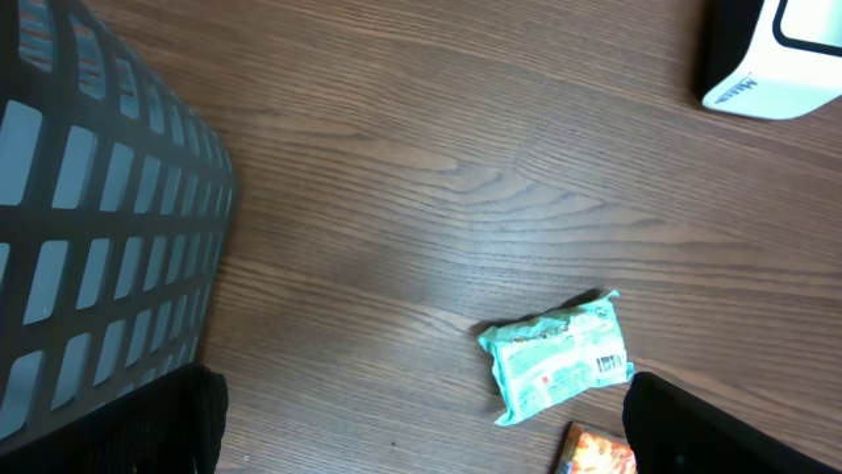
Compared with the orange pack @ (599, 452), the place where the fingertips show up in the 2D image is higher.
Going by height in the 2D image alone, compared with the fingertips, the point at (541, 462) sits lower.
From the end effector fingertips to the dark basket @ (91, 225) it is 0.13 metres.
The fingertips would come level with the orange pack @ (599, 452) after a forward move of 0.16 metres.
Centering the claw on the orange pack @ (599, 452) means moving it 0.14 metres right and 0.23 metres down.
